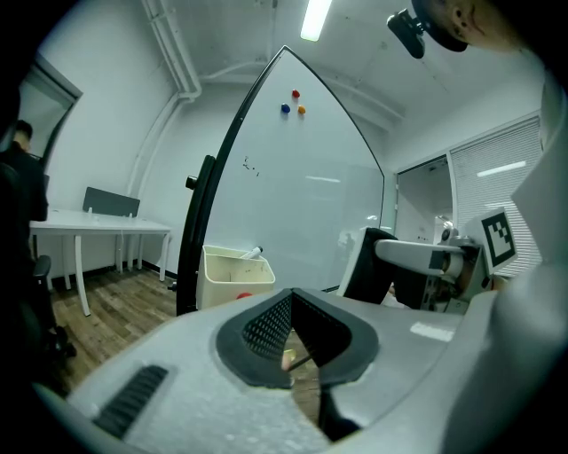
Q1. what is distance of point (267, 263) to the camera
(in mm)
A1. 263

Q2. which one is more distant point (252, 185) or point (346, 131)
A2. point (346, 131)

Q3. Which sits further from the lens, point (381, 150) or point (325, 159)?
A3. point (381, 150)

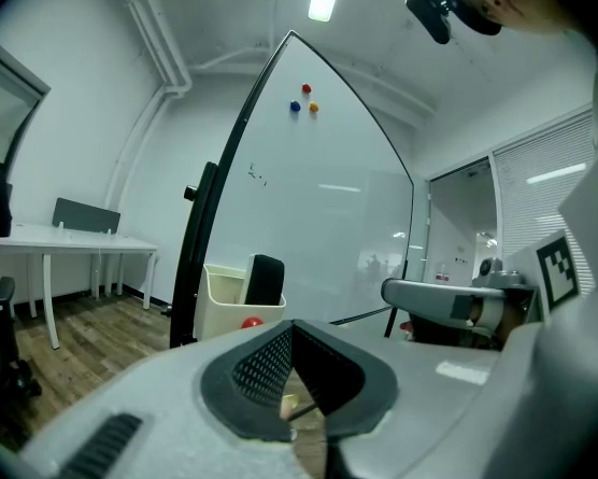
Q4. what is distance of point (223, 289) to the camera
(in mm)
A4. 224

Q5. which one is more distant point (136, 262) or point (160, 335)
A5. point (136, 262)

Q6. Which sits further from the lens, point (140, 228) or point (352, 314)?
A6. point (140, 228)

